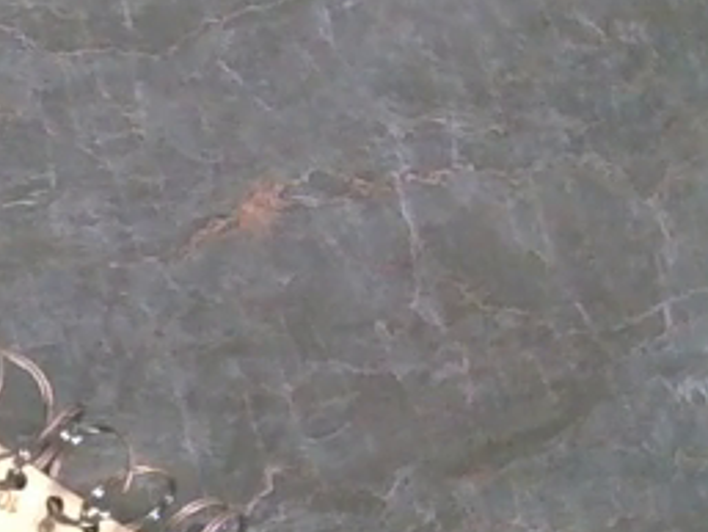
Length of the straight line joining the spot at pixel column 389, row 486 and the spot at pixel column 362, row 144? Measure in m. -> 0.105 m
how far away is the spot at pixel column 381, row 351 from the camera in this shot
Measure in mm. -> 316 mm
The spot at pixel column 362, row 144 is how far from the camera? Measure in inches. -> 13.4 in
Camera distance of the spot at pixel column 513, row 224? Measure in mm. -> 381 mm
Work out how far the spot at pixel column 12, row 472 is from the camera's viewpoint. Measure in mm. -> 220 mm
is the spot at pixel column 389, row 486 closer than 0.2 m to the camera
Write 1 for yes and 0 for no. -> 0
